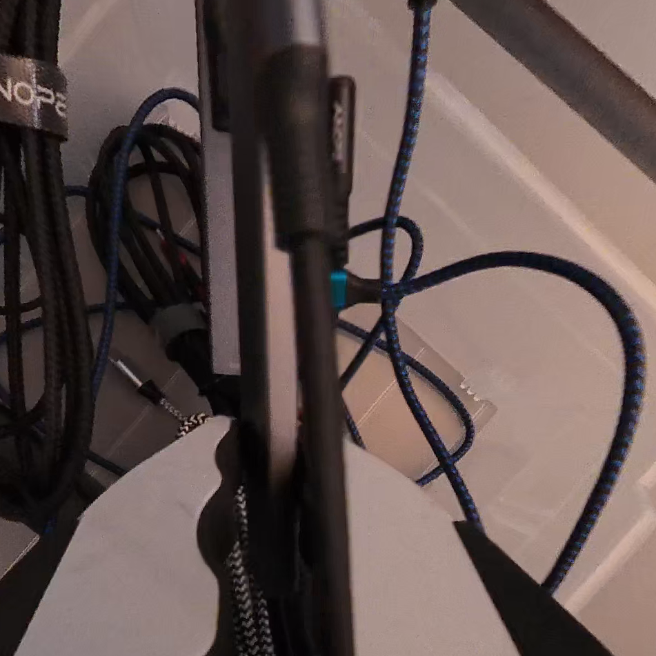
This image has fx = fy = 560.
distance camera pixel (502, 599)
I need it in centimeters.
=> 7.6 cm
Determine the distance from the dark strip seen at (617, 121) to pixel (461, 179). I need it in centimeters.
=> 14.5 cm
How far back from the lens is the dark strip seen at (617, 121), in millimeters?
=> 262 mm
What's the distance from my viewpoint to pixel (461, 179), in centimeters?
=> 15.2 cm
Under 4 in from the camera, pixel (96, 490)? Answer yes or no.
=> No
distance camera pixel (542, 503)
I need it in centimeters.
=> 16.4 cm
